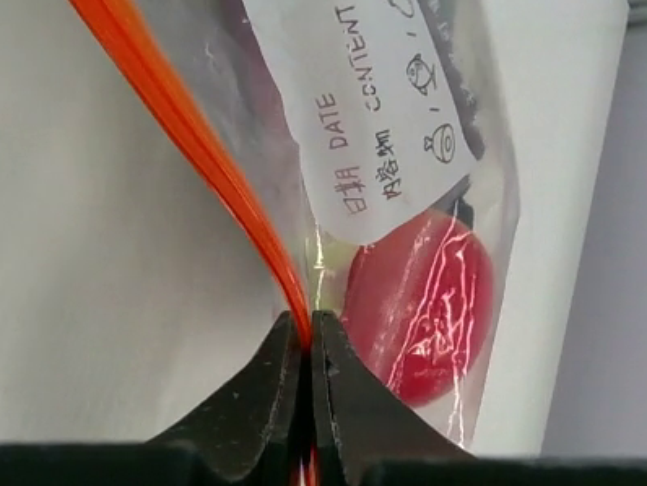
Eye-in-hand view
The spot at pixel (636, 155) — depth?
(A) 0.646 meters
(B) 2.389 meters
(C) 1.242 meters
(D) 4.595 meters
(A) 0.646 meters
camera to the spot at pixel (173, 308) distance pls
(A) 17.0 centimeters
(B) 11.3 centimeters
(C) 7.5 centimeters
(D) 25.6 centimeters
(D) 25.6 centimeters
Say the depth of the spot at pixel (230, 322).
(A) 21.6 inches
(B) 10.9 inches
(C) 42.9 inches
(B) 10.9 inches
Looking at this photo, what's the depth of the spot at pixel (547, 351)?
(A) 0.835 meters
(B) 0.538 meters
(B) 0.538 meters
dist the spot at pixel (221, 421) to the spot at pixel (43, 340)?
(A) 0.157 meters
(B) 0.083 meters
(A) 0.157 meters
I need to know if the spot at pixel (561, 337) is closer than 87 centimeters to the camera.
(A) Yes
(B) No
(A) Yes
